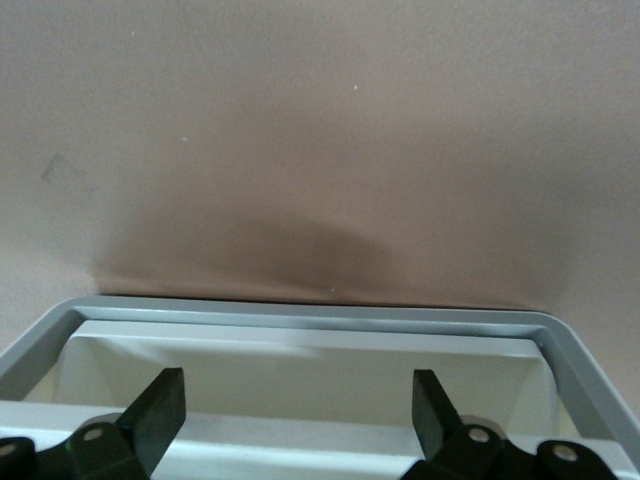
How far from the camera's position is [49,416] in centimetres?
14.7

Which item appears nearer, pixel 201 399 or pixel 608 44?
pixel 608 44

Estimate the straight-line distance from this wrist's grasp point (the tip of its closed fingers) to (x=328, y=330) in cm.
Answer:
4.6

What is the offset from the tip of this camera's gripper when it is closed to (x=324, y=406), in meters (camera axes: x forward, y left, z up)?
(0.054, -0.011, -0.029)

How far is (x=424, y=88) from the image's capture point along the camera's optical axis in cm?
15.6

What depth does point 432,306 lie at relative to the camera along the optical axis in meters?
0.213

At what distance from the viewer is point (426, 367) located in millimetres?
195

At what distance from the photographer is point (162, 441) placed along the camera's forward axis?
0.130 meters

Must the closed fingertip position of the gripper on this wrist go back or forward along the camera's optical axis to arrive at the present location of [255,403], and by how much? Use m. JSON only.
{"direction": "forward", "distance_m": 0.059}

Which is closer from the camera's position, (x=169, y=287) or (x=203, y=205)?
(x=203, y=205)

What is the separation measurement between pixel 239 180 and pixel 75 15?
92mm

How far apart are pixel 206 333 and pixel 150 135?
104 millimetres

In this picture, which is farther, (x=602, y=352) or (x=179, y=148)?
(x=602, y=352)

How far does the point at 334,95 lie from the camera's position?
0.161m

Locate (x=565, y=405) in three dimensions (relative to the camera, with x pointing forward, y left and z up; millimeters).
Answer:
(171, -108, -72)

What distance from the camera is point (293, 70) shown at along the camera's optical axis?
0.158 metres

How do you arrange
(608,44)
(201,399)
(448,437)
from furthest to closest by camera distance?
(201,399)
(608,44)
(448,437)

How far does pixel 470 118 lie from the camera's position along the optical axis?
0.160 metres

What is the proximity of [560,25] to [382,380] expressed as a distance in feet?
0.567

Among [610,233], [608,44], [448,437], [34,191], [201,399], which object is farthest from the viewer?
[201,399]

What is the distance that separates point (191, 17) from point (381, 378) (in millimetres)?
187

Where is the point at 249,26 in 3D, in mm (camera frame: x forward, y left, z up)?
(151, 29, 86)

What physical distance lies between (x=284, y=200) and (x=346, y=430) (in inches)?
4.15

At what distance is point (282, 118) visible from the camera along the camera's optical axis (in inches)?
6.63

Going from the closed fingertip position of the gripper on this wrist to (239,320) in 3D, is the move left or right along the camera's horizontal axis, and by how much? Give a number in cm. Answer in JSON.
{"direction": "left", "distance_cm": 3.5}

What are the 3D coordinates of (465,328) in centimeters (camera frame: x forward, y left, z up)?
(19.9, -7.3, -4.3)

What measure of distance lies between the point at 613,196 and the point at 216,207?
184 millimetres
